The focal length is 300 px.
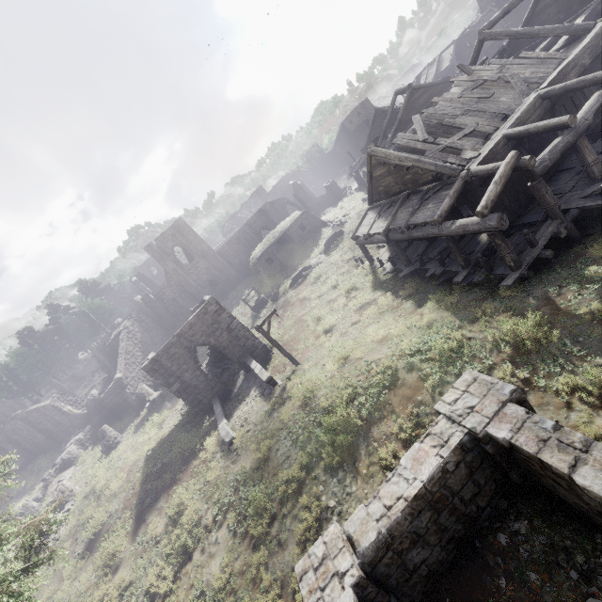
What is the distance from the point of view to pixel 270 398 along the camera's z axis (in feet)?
50.4

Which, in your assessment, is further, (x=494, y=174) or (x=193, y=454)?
(x=193, y=454)

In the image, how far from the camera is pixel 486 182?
42.0ft

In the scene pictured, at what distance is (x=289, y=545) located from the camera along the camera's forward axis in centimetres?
914

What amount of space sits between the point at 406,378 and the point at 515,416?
507cm

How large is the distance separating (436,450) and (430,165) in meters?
12.4

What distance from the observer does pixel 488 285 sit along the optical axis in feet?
40.4

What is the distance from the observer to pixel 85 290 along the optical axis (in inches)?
3068

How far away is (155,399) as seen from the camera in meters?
29.2

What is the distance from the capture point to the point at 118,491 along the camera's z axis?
17.1 m

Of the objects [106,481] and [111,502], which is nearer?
[111,502]

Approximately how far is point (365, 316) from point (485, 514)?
35.8 feet

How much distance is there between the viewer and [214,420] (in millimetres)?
16812

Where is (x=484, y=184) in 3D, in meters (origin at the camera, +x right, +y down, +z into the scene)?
(7.78, -4.91, 12.73)

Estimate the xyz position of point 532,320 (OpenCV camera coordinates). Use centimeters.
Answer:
(708, 59, 920)

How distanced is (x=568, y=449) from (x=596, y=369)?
13.5ft

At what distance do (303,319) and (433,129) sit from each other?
46.1ft

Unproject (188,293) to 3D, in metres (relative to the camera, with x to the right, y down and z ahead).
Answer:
(-14.30, -1.02, 38.28)

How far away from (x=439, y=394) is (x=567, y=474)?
16.4 feet

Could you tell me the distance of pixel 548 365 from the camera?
8352 millimetres

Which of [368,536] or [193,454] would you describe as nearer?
[368,536]

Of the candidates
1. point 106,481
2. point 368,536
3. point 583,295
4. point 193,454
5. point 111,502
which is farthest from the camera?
point 106,481

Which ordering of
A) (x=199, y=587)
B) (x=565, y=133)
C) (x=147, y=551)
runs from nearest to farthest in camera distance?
(x=199, y=587), (x=565, y=133), (x=147, y=551)
